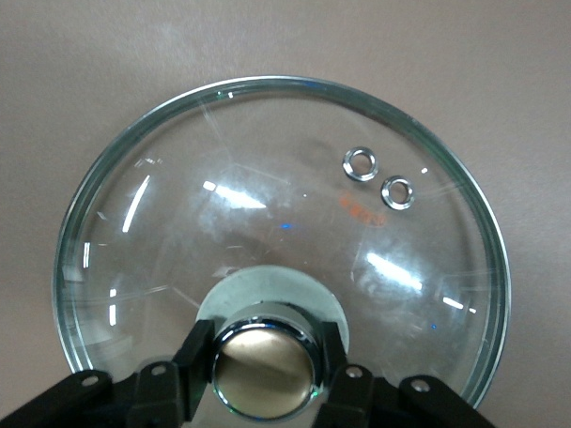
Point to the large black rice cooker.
The camera can't see the large black rice cooker from here.
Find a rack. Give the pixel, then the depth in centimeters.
I don't see the rack anywhere in the frame.
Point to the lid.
(268, 203)
